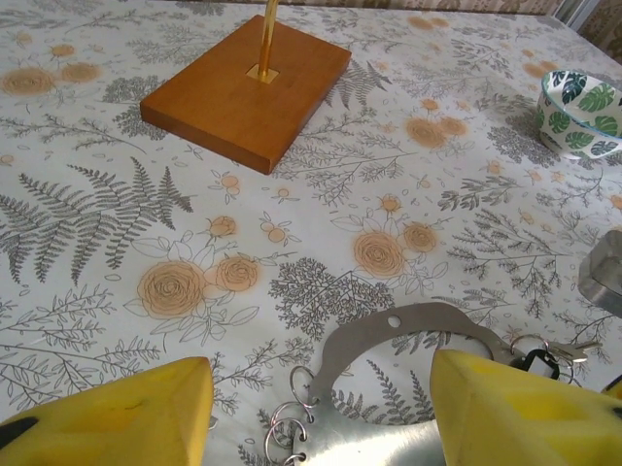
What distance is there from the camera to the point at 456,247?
1.004 ft

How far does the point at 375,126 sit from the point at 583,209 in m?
0.221

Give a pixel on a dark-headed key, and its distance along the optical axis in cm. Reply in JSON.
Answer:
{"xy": [533, 361], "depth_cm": 24.0}

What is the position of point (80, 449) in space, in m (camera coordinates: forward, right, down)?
(0.060, -0.038, 0.035)

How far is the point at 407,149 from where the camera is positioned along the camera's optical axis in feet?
1.211

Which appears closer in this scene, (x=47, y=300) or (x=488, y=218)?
(x=47, y=300)

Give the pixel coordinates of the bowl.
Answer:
[581,112]

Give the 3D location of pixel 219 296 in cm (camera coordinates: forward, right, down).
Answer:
(24.0, -6.0, 4.0)

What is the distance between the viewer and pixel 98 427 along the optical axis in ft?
0.234

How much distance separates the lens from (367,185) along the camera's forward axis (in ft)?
1.074

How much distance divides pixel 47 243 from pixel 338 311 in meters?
0.191

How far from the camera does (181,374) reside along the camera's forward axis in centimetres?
8.1

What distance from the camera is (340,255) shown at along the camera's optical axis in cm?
27.8

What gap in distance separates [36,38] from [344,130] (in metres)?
0.305

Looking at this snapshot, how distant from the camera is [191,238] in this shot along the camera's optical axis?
0.261m

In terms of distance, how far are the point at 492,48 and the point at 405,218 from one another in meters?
0.407

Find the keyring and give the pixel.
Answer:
(408, 325)

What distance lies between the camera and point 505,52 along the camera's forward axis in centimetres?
55.8

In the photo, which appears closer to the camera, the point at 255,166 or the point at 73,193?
the point at 73,193

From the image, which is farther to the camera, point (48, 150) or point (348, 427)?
point (48, 150)
